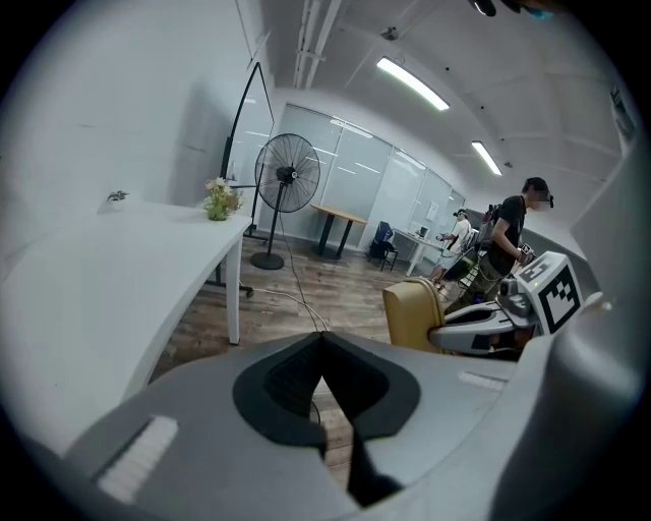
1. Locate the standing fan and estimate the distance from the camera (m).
(288,175), 1.4 m
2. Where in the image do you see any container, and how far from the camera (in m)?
(412,313), 0.2 m
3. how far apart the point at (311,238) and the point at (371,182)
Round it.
Estimated: 1.7 m.
